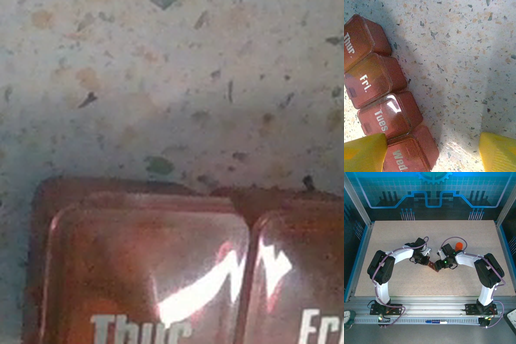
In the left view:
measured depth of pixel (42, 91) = 0.10 m.
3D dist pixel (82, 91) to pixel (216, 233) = 0.03 m.
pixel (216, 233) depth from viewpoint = 0.09 m.
